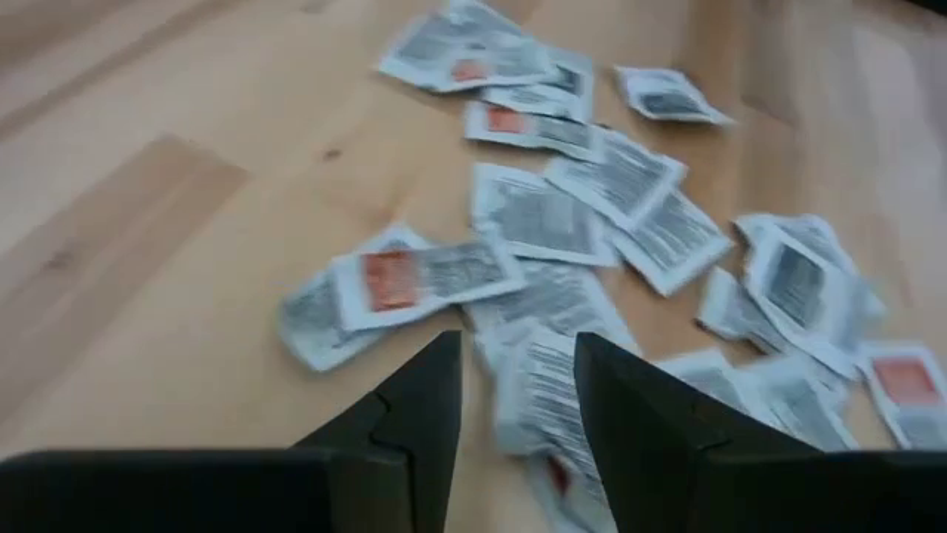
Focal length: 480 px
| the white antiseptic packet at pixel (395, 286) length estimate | 2.4 in |
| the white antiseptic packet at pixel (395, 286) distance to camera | 6.2 in |
